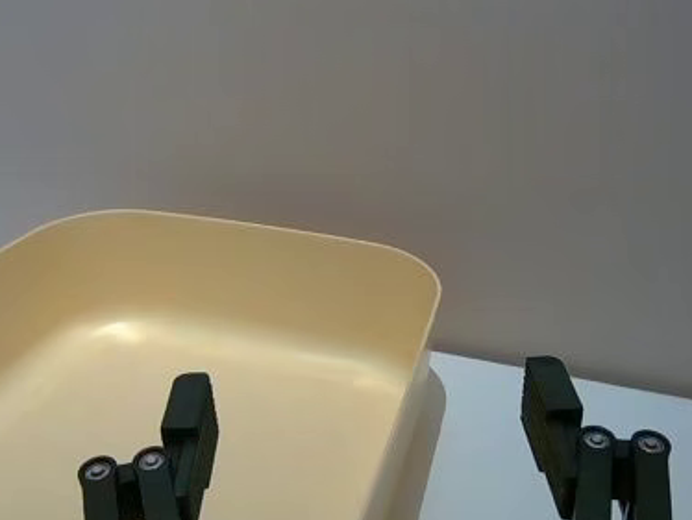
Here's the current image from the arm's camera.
[INFO] more distant of the point at (261,60) / the point at (102,195): the point at (102,195)
[INFO] deeper of the point at (252,228) and the point at (642,15): the point at (252,228)
[INFO] estimated depth of the point at (348,58): 41.5 centimeters
[INFO] the point at (615,102) depth (from camera): 38.6 centimeters
